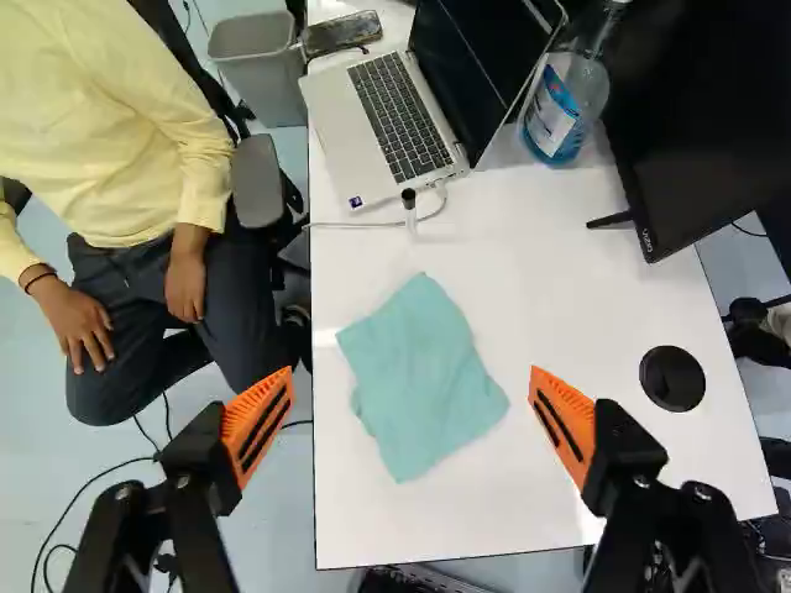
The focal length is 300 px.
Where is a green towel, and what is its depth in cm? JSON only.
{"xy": [427, 377], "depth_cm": 41.0}
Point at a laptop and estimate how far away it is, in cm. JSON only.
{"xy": [371, 136], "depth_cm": 51.7}
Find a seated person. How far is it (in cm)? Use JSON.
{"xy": [111, 136], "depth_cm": 50.2}
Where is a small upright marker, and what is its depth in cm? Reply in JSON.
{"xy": [409, 210], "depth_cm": 39.2}
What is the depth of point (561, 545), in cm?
36.6
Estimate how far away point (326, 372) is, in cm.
43.0
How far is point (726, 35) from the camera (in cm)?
26.1
